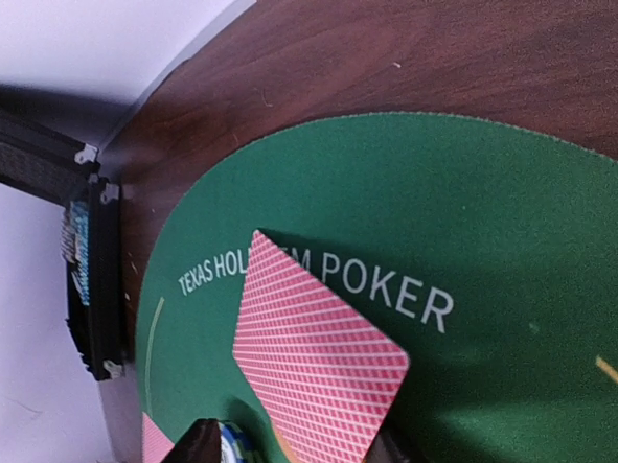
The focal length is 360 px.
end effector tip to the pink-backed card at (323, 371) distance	2.2cm
